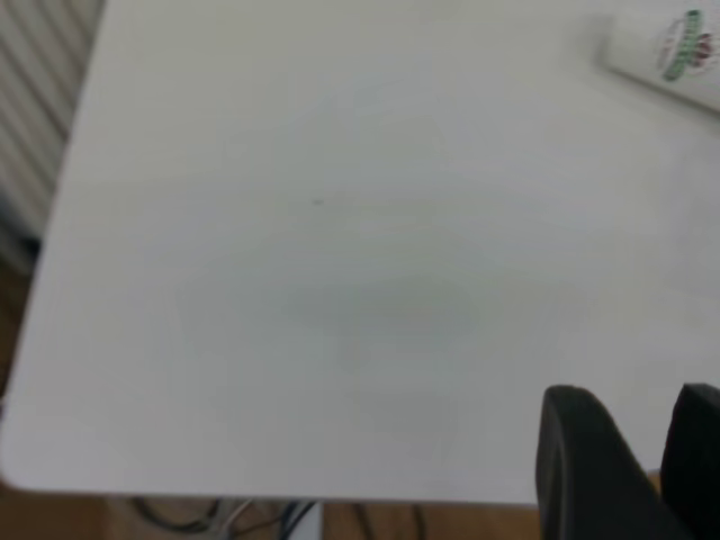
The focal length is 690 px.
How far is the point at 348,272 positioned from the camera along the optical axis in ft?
1.73

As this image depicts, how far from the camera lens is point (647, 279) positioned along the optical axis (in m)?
0.51

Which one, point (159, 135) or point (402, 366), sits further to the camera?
point (159, 135)

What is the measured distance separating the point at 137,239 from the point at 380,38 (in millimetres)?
280

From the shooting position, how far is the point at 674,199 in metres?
0.54

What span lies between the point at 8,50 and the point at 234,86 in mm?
302

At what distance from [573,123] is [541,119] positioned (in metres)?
0.03

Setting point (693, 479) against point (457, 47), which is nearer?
point (693, 479)

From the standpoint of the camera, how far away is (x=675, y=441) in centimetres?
11.7

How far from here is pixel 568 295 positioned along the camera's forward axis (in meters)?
0.51

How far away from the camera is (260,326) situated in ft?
1.68

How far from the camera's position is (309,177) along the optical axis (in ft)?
1.86

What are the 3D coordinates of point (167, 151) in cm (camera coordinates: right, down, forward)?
(-16.9, -10.7, 58.4)

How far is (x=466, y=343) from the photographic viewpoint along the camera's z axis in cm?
50.0

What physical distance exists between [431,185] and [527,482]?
24.0 centimetres

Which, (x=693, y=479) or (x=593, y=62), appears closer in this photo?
(x=693, y=479)

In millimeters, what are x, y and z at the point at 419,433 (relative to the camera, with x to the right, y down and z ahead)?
(35, 107, 474)
